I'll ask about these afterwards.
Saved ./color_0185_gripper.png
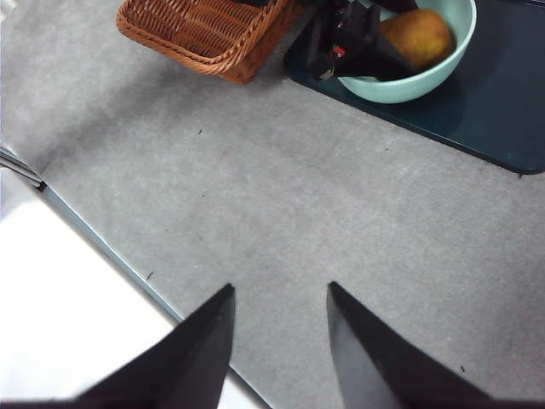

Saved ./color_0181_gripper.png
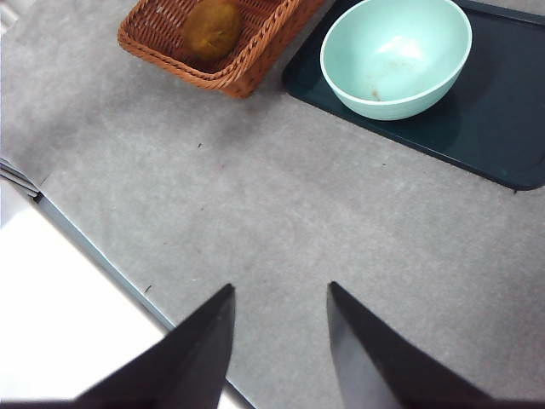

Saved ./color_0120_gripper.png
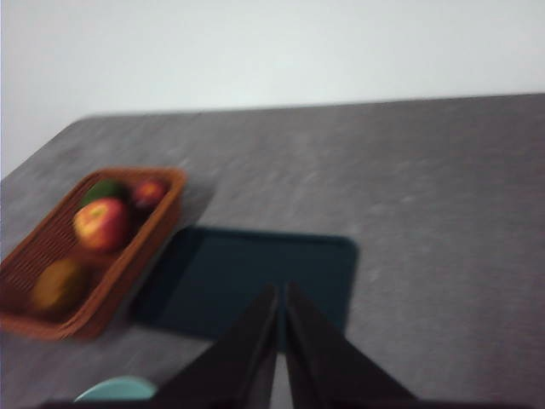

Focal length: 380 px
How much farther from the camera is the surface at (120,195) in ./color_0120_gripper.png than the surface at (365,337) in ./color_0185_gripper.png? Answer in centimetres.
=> 49.8
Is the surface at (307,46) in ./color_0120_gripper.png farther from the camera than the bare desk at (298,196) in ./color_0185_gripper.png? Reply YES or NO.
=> YES
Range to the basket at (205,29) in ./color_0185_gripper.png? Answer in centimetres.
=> 46.0
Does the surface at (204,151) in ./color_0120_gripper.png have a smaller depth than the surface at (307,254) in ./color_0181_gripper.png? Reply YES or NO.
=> NO
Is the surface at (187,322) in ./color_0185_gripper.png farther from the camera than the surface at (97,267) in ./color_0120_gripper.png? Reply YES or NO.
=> NO
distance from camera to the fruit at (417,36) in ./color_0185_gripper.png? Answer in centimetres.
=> 31.1
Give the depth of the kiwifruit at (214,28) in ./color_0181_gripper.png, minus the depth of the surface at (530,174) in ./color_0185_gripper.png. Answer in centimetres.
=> 11.6
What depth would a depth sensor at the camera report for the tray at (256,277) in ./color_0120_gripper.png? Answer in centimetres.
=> 48.1
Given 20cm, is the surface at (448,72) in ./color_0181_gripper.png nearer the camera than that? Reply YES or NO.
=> NO
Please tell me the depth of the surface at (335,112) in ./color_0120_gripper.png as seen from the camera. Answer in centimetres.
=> 74.0
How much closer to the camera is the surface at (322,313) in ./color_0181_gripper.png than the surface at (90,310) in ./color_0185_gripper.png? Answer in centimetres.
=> 6.4
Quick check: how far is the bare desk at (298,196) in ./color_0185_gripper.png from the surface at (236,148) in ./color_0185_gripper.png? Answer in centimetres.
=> 9.1
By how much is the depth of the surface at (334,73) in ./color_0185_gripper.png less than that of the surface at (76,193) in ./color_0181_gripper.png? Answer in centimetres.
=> 14.5
